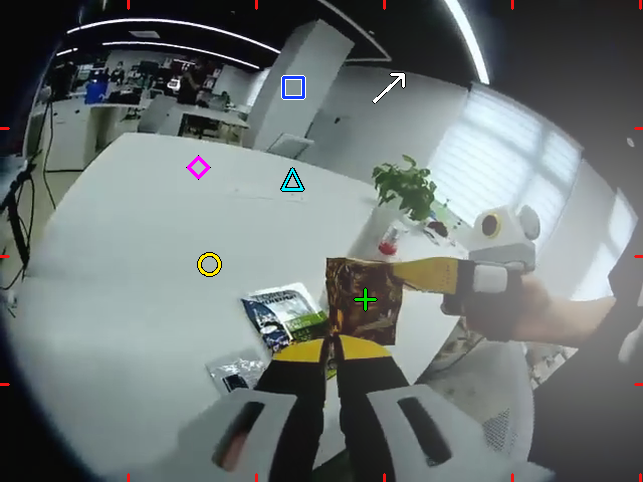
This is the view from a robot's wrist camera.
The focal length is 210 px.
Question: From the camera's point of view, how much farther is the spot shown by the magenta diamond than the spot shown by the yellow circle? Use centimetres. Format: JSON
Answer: {"result_cm": 27.2}

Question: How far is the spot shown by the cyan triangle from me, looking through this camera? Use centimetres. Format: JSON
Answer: {"result_cm": 87.1}

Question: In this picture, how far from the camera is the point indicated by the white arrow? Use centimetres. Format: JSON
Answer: {"result_cm": 233.9}

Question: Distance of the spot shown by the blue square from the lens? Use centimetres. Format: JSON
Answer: {"result_cm": 231.5}

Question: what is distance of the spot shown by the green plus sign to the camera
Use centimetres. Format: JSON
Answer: {"result_cm": 13.9}

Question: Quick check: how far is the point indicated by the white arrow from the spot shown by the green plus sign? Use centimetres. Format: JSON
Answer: {"result_cm": 356.4}

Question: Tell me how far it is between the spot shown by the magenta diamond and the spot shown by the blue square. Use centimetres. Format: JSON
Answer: {"result_cm": 253.0}

